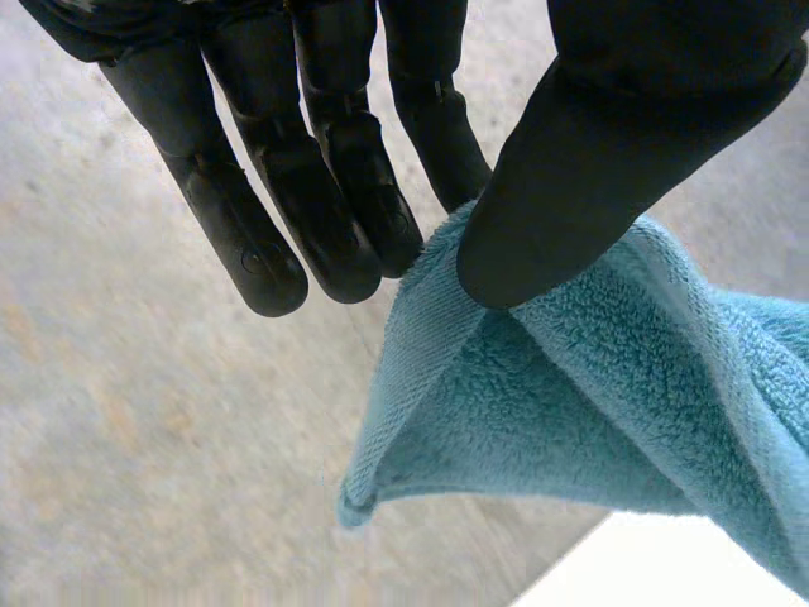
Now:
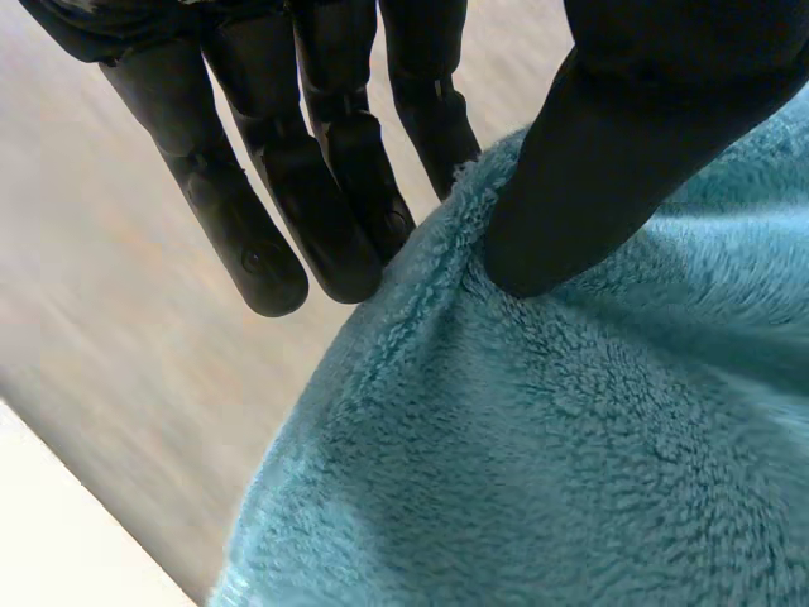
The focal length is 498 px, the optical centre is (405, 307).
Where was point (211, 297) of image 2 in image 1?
[94, 417]
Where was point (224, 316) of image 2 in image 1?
[101, 440]
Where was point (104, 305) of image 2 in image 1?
out of view
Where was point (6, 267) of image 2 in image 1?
out of view
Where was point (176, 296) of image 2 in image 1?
[54, 408]
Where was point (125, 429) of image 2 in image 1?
out of view
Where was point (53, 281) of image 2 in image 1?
out of view
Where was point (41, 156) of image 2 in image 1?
out of view
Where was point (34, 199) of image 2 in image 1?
out of view
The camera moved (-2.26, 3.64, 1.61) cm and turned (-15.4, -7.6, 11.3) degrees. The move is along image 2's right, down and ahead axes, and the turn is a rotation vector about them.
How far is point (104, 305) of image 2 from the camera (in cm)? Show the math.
Match in image 1: out of view, so can't triangulate
Depth ≈ 57.6 cm
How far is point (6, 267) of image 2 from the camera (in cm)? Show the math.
Match in image 1: out of view, so can't triangulate
Depth ≈ 56.5 cm
